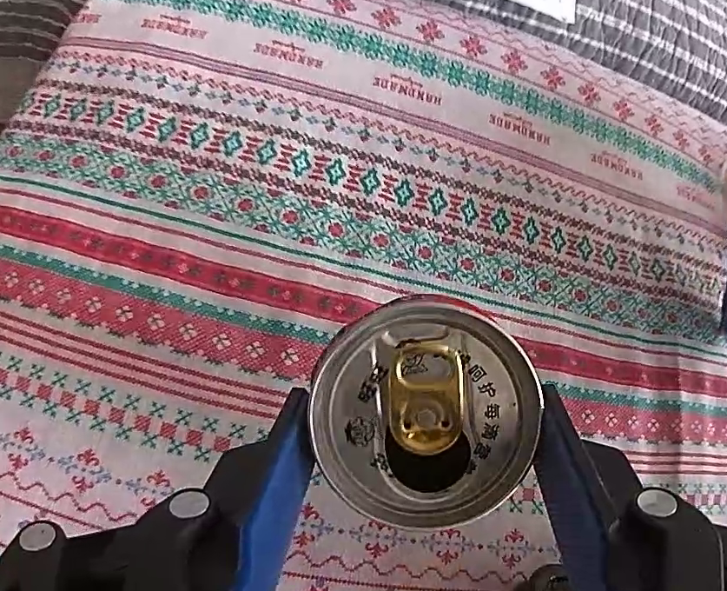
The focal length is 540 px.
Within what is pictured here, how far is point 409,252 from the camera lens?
253 millimetres

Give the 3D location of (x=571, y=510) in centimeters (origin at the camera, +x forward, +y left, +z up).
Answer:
(8.7, -3.7, -4.0)

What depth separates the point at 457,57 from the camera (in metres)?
0.30

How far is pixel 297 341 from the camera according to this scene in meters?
0.23

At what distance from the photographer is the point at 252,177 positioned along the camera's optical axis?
247 millimetres

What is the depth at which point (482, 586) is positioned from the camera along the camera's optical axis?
7.92 inches

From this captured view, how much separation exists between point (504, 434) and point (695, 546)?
5.5 cm

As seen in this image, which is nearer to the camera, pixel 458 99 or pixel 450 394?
pixel 450 394

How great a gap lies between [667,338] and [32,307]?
0.32 meters

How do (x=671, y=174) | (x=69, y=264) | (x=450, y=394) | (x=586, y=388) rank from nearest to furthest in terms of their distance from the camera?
(x=450, y=394)
(x=69, y=264)
(x=586, y=388)
(x=671, y=174)

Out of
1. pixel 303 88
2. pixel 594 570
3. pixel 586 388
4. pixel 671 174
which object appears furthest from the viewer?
pixel 671 174

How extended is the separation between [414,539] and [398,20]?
0.28 meters

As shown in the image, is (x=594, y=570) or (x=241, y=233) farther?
(x=241, y=233)

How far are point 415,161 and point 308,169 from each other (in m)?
0.06

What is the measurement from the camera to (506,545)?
0.21 m

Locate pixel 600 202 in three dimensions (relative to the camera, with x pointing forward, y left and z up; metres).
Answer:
(0.297, -0.142, 0.055)

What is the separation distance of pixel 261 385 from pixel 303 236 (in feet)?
0.23

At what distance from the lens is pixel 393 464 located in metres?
0.12

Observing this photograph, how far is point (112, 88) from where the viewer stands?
9.70 inches

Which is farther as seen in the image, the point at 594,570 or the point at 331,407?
the point at 331,407

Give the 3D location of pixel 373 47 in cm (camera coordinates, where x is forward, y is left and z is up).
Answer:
(29.0, -0.4, 14.4)

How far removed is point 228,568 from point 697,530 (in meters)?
0.07

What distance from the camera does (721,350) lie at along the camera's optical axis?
274 mm
